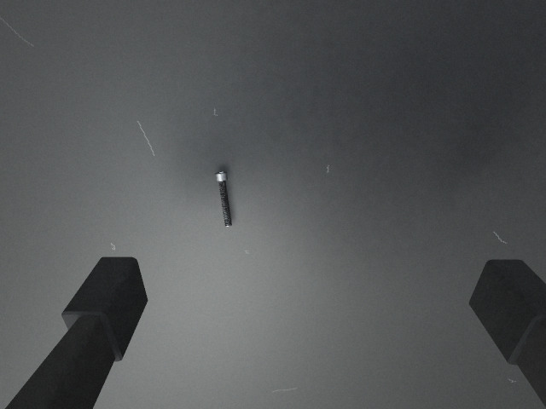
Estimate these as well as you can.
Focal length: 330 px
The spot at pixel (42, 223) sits 115mm from the gripper's fingertips.
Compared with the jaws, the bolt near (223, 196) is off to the left.
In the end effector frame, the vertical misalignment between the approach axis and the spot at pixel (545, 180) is 8mm up.
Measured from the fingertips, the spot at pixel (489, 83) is 97mm away.
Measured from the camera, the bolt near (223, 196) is 127mm away.
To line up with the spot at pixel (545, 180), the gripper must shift right.
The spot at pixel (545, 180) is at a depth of 126mm.
